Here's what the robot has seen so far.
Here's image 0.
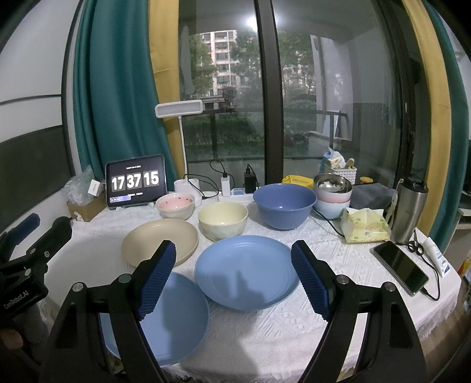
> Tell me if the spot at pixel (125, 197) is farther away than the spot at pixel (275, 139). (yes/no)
no
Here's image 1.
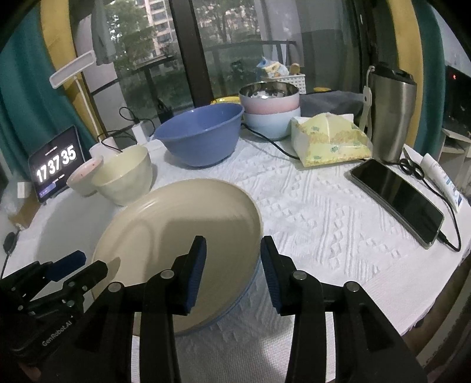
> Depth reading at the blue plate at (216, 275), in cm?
15.9 centimetres
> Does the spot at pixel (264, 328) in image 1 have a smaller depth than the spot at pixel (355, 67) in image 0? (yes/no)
yes
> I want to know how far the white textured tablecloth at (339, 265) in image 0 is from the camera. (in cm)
30.7 centimetres
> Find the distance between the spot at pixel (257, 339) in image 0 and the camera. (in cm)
19.6 centimetres
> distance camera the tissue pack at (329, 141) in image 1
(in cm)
24.2 centimetres
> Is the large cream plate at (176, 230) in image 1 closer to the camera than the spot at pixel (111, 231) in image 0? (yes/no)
yes
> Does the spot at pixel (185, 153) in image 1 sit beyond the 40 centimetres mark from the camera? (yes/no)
no
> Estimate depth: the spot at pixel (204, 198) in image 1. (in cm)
22.7 centimetres
